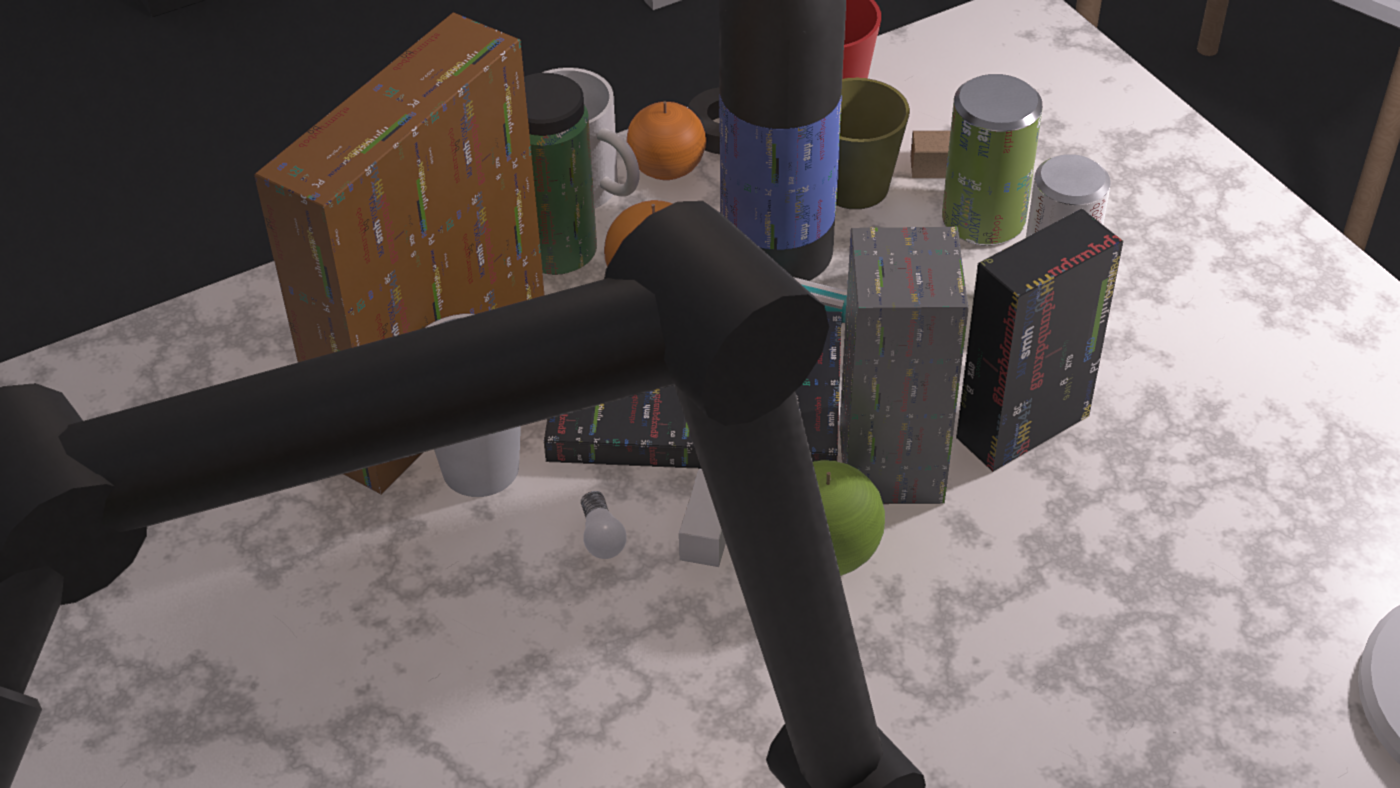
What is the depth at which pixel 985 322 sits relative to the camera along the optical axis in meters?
1.301

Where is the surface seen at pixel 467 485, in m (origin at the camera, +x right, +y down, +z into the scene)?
(-0.160, 0.063, 1.360)

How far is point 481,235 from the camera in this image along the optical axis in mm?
1346

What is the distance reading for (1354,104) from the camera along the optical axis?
8.700 ft

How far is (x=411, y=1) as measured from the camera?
9.303ft

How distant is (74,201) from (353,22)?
492 mm

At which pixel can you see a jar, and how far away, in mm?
(561, 172), 1442 mm

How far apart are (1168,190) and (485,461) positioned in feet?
2.001

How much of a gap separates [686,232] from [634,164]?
0.818m

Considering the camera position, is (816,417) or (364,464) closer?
(364,464)

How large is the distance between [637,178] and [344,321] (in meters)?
0.352

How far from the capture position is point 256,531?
53.22 inches

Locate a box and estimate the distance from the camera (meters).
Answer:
(408,202), 1.253 meters

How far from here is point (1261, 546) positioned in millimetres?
1333

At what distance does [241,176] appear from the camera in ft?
8.455

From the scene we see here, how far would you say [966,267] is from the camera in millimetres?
1523

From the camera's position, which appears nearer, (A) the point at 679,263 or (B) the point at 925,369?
(A) the point at 679,263

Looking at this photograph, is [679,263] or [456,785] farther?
[456,785]

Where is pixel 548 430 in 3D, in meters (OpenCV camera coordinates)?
(-0.106, 0.026, 1.383)
